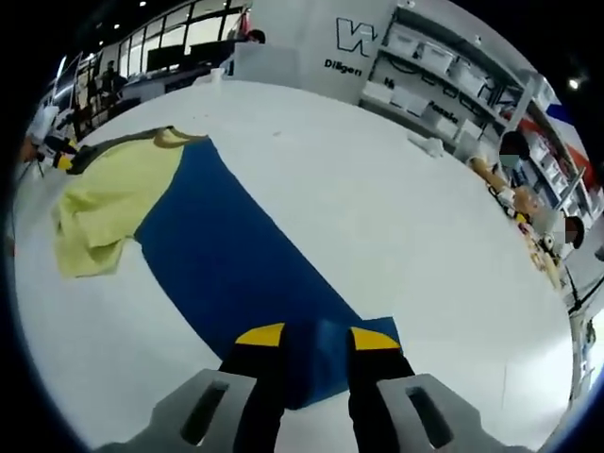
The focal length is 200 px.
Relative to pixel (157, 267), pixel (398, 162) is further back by 263 millimetres.
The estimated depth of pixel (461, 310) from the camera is 187 millimetres.
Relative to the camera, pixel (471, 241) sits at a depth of 289 millimetres.
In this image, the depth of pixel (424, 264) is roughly 221 millimetres.
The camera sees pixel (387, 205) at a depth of 278 millimetres.
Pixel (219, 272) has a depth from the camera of 154 millimetres.
